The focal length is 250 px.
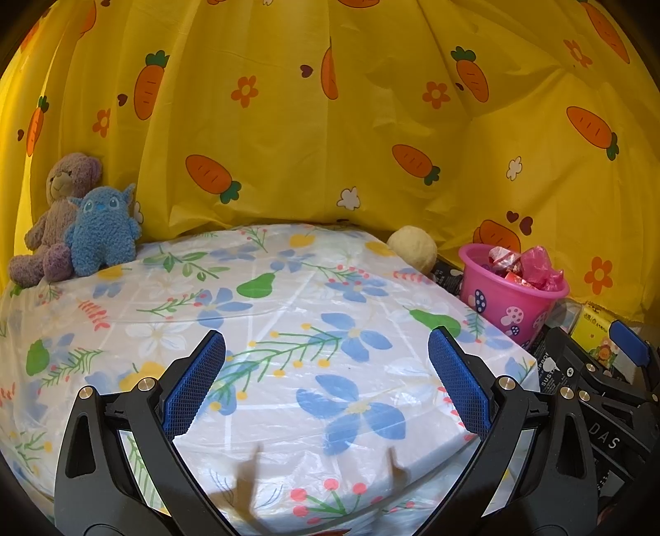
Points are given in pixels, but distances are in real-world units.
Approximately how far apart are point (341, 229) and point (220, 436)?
558 mm

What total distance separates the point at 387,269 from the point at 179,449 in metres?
0.46

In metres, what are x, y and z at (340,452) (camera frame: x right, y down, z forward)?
(0.011, 0.158, 0.166)

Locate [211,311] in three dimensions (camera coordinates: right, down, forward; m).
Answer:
(-0.166, 0.070, 0.333)

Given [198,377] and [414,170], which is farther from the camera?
[414,170]

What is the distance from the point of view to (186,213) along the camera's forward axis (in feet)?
1.72

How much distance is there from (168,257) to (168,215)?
0.331 feet

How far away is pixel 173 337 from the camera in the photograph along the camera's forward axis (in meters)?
0.27

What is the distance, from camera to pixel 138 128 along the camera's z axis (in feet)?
1.34

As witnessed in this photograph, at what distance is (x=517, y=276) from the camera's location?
1.122ft

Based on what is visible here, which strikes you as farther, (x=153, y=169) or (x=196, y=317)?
(x=153, y=169)

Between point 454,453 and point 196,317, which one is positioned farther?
point 196,317

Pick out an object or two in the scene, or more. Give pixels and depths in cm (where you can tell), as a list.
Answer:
- trash [532,265]: 32.1 cm
- blue plush [104,230]
- purple bear [54,210]

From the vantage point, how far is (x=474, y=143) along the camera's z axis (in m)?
0.60

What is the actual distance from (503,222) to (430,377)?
526 millimetres

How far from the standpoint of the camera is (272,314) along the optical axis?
0.34 meters

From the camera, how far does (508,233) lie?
55.7cm

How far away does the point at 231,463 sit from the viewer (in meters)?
0.14
